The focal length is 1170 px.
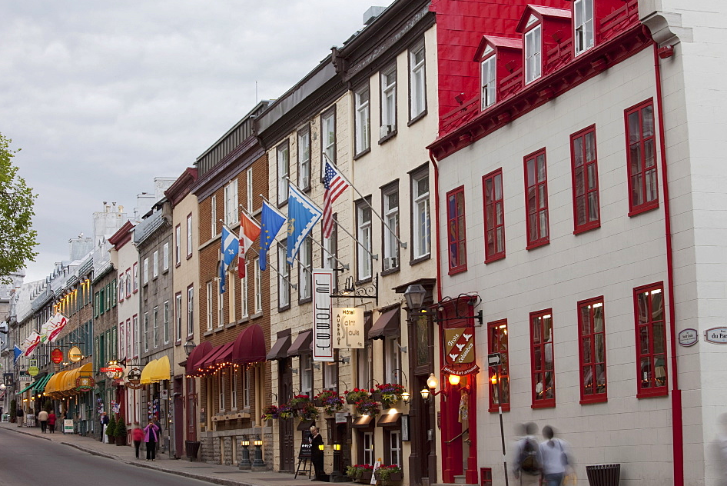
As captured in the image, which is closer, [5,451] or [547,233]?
[547,233]

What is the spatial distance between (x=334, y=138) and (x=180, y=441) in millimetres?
20434

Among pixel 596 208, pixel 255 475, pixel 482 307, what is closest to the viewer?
pixel 596 208

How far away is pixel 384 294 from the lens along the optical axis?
2953cm

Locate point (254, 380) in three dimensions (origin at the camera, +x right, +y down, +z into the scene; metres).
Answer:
(-3.71, 4.68, 39.90)

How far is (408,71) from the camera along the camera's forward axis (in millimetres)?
28569

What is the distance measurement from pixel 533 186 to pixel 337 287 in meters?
10.8

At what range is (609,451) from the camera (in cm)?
1989

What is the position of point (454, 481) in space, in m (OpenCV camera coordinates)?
(1.99, 5.20, 25.61)

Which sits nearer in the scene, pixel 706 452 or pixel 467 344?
pixel 706 452

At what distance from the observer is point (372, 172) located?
99.7 ft

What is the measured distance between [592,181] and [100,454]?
113ft

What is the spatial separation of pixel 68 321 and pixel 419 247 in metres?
56.3

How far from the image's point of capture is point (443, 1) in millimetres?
27220

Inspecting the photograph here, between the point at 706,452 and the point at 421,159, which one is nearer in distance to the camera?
the point at 706,452

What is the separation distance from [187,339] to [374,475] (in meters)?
19.4

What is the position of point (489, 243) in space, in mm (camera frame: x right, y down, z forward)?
(2654, 8, 24754)

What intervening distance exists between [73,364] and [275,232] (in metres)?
50.6

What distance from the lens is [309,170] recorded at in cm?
3525

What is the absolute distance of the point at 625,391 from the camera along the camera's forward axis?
63.8ft

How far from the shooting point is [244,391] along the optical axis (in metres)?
41.0

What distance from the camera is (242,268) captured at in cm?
3372

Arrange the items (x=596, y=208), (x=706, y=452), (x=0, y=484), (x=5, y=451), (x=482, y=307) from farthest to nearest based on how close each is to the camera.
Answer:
(x=5, y=451), (x=0, y=484), (x=482, y=307), (x=596, y=208), (x=706, y=452)
